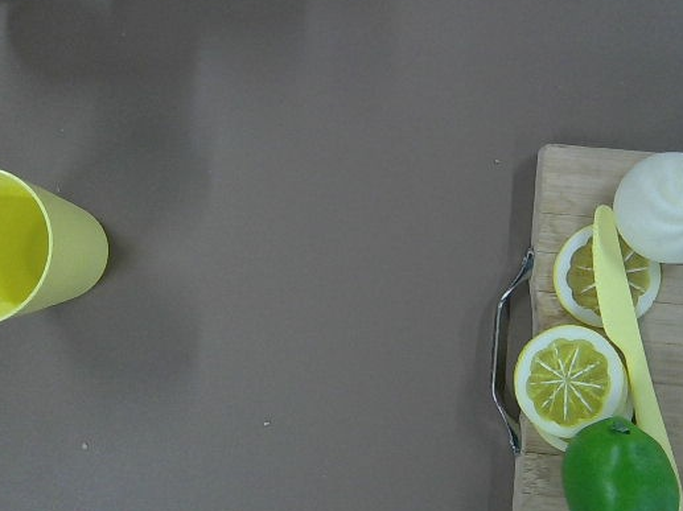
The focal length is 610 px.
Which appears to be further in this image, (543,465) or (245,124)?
(245,124)

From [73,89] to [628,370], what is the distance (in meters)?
0.363

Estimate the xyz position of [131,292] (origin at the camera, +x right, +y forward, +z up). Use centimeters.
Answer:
(-12.5, 37.3, -2.2)

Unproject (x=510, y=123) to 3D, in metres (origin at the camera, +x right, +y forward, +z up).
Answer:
(0.101, 0.360, 0.079)

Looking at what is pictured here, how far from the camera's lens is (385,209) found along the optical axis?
14.31 inches

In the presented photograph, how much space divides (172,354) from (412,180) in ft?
0.576

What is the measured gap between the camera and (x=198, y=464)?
36.5cm

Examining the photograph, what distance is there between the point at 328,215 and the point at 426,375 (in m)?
0.110

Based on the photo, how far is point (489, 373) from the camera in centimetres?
35.4

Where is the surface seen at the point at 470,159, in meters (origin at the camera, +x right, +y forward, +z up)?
(0.077, 0.361, 0.057)

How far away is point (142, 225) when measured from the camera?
1.228ft

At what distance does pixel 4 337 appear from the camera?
1.238ft

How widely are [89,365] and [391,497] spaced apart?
0.193 meters

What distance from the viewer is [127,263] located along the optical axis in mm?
374

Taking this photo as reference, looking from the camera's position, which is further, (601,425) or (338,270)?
(338,270)

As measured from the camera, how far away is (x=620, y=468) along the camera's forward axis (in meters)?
0.283

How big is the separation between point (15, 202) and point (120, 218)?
2.20 inches

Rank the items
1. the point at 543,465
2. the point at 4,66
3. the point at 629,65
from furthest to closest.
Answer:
the point at 4,66
the point at 629,65
the point at 543,465

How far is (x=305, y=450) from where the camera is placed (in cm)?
36.0

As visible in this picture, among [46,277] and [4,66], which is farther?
[4,66]

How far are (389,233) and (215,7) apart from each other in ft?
0.576

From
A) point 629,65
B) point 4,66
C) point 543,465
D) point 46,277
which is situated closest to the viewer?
point 46,277

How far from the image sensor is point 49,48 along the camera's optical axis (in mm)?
385
